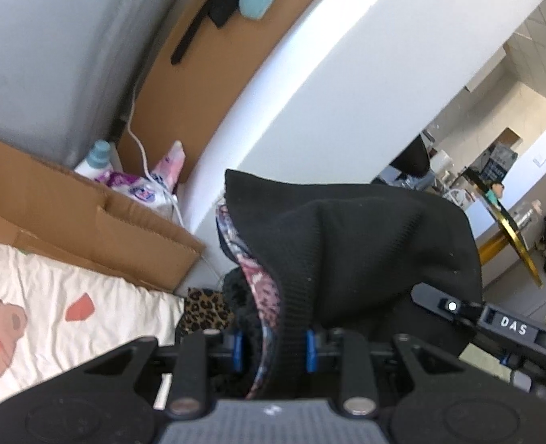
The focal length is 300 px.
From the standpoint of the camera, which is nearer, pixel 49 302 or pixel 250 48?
pixel 49 302

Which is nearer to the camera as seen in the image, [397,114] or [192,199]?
[397,114]

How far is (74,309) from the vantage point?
50.2 cm

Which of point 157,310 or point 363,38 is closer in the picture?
point 363,38

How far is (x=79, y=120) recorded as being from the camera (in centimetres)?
50.6

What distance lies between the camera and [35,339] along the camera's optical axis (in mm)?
398

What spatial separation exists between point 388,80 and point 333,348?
0.426 metres

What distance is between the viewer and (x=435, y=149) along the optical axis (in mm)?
2704

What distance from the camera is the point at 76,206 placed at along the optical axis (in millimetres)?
494

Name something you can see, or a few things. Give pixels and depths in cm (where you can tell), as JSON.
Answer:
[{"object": "bear-print bedsheet", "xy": [34, 306], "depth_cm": 44.0}, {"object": "black knit garment", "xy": [356, 246]}]

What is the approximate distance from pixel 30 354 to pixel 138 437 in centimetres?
57.1

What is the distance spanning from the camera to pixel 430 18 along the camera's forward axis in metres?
0.321

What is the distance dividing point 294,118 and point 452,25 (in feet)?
1.004

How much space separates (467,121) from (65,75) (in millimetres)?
3349

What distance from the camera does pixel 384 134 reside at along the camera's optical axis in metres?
0.461

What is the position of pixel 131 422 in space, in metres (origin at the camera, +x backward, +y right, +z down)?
(-0.048, -0.031, 0.042)

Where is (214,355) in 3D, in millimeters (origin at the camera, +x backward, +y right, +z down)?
(-95, -21, 46)

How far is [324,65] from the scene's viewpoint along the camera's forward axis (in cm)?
38.7
